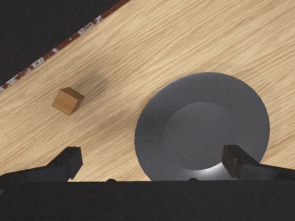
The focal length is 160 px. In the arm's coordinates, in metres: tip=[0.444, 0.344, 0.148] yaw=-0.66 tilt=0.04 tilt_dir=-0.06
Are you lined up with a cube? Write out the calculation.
Cube: pixel (68, 100)
Spot straight below the gripper: (148, 111)
Gap right in the picture ≈ -0.104 m
Gap up in the picture ≈ 0.021 m
Picture right, in the arm's axes = (cos(yaw), sin(yaw)) = (cos(-0.66), sin(-0.66)) = (0.790, -0.613)
Picture up, in the arm's axes = (-sin(yaw), cos(yaw)) = (0.613, 0.790)
Move = gap right × picture right + gap up × picture up = -0.104 × (0.790, -0.613) + 0.021 × (0.613, 0.790) = (-0.069, 0.080) m
New position = tip + move = (0.444, 0.344) + (-0.069, 0.080) = (0.375, 0.424) m
Length of the move = √((-0.069)² + 0.080²) = 0.106 m
Lined up (within 0.02 m)? 0.106 ≥ 0.02, so no
